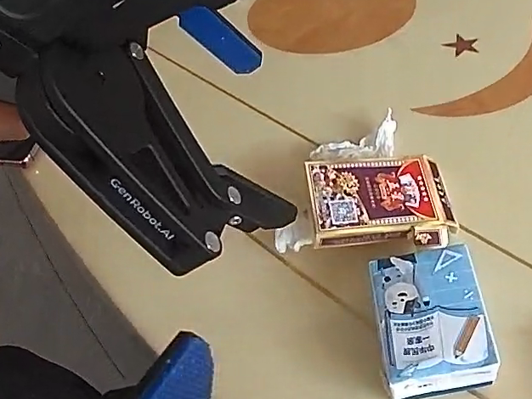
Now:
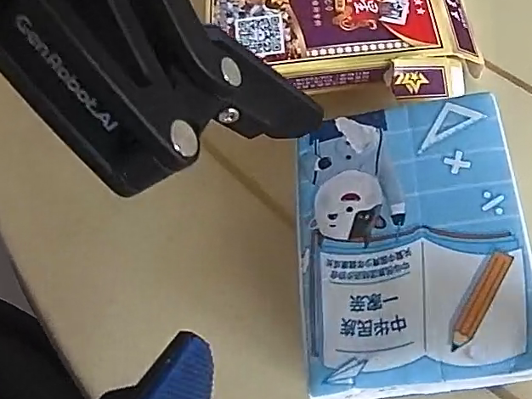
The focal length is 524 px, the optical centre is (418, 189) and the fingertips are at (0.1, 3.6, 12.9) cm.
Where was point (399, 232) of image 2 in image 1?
[427, 309]
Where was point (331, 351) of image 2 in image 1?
[399, 362]
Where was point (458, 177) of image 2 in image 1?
[452, 283]
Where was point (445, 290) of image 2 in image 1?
[449, 333]
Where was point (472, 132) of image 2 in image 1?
[457, 263]
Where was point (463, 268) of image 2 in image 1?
[457, 323]
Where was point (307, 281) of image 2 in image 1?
[384, 333]
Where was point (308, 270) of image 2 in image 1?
[384, 328]
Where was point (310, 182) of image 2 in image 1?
[380, 288]
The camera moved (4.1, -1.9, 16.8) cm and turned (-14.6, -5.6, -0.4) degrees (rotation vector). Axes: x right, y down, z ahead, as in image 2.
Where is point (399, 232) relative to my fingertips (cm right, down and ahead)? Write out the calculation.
Match in image 1: (427, 309)
Lens distortion: small
Without the rotation = (427, 309) rotated by (14.6, 5.6, 0.4) degrees = (478, 174)
Disparity in x = 478 − 399 = 79 px
Pixels from centre = 478 − 418 = 60 px
Depth = (focal length × move right − pixels from centre × move ahead) / disparity = (524 × 4.1 − 60 × 16.8) / 79 = (2148.4 − 1008) / 79 = 1140.4 / 79 = 14.4 cm
Right of the camera = (x − centre x) × depth / focal length = (399 − 418) × 14.4 / 524 = -0.5 cm
Down from the camera = (y − centre y) × depth / focal length = (232 − 189) × 14.4 / 524 = 1.2 cm
Offset = (right, down, depth) − fingertips = (-0.5, 1.2, 14.4) − (0.1, 3.6, 12.9) = (-0.6, -2.4, 1.5) cm
Would the fingertips close on that exact spot? no
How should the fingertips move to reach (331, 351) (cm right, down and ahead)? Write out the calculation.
Match in image 1: (399, 362)
Lens distortion: small
Without the rotation = (399, 362) rotated by (14.6, 5.6, 0.4) degrees = (450, 223)
Disparity in y = 223 − 351 = -128 px
Pixels from centre = 223 − 189 = 34 px
Depth = (focal length × move down − pixels from centre × move ahead) / disparity = (524 × (-1.9) − 34 × 16.8) / (-128) = (-995.6 − 571.2) / (-128) = -1566.8 / (-128) = 12.2 cm
Right of the camera ≈ -2.1 cm
Down from the camera ≈ 4.0 cm
Offset = (right, down, depth) − fingertips = (-2.1, 4.0, 12.2) − (0.1, 3.6, 12.9) = (-2.2, 0.4, -0.7) cm
Would the fingertips close on that exact spot? maybe
